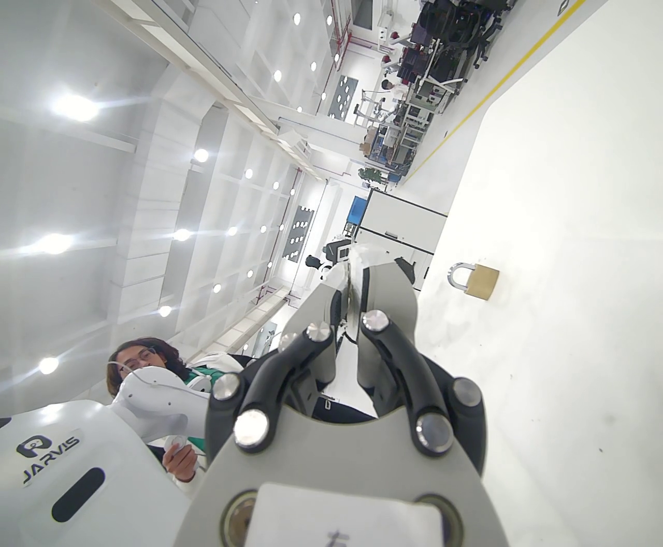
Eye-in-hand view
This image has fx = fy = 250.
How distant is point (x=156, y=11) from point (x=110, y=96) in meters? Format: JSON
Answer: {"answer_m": 0.99}
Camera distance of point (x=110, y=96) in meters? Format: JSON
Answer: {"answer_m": 2.36}
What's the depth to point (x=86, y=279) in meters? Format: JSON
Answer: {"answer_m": 2.82}
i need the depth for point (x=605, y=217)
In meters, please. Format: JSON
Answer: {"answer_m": 0.20}
